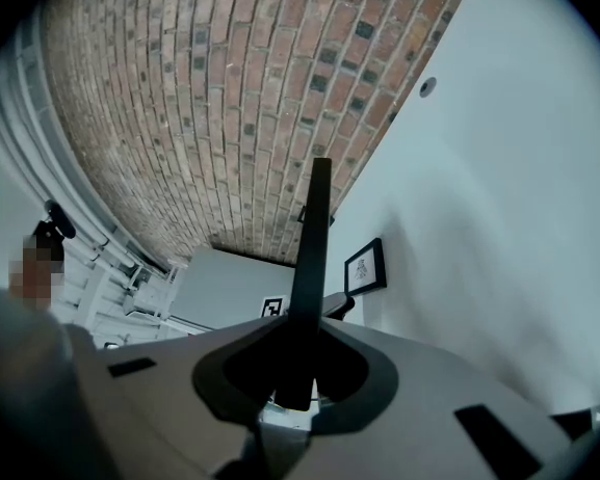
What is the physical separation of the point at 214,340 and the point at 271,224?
0.805 metres

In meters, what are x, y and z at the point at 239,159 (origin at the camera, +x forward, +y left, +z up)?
(0.542, 0.229, 0.306)

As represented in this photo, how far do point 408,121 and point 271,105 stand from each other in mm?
375

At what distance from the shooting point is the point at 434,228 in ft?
0.667

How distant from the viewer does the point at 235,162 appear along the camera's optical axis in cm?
55.4

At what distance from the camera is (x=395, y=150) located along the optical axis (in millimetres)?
335

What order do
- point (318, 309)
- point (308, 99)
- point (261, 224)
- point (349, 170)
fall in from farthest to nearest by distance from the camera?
point (261, 224)
point (349, 170)
point (308, 99)
point (318, 309)

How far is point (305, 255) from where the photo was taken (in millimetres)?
99

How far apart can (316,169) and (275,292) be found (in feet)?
3.154

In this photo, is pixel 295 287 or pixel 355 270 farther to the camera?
pixel 355 270

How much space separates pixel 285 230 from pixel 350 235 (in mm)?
447

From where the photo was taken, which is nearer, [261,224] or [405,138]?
[405,138]

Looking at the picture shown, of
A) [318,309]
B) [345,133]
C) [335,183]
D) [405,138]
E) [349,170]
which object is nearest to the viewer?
[318,309]

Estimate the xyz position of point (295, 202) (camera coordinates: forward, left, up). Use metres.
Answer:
(0.692, 0.019, 0.170)

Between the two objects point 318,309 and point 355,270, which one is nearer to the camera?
point 318,309

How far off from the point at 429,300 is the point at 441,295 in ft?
0.068

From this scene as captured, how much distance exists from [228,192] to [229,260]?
20.12 inches

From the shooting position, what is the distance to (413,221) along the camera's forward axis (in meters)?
0.252

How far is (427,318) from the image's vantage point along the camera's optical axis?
175mm

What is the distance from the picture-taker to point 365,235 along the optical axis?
41.2 centimetres

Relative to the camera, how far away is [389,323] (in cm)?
24.5

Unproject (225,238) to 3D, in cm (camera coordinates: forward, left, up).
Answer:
(102.7, 51.5, 1.2)

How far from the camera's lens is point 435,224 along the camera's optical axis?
0.663 feet
